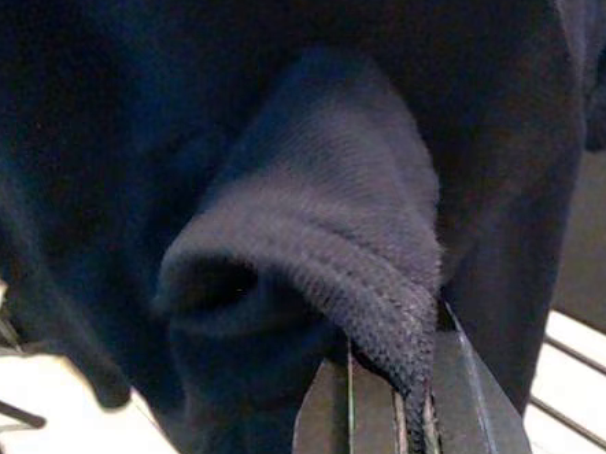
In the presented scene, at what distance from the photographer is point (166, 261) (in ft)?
0.308

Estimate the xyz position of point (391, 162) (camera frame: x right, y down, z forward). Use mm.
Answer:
(15, -11, 94)

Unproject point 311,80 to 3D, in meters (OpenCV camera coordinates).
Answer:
(0.002, -0.027, 0.105)

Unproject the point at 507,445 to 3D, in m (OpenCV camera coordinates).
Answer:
(0.025, 0.026, 0.065)

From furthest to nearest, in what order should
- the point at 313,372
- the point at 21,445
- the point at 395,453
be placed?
the point at 21,445, the point at 313,372, the point at 395,453

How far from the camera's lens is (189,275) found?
9.3 centimetres

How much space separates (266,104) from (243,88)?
0.045 ft

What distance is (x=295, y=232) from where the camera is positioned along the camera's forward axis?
0.079 metres

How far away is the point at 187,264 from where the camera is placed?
91mm

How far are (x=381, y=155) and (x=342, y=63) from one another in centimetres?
2.3

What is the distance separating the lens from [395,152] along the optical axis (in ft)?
0.317

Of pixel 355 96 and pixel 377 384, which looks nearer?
pixel 377 384

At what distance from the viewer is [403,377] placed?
0.072 meters

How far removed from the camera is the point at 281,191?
0.289 feet

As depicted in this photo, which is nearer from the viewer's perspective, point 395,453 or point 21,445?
point 395,453

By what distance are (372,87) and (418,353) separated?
2.09 inches

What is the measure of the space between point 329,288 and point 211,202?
0.105ft

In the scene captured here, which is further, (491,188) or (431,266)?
(491,188)

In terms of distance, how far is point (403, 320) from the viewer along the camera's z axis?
0.073m

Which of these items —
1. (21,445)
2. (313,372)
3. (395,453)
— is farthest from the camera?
(21,445)

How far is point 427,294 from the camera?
0.076 metres
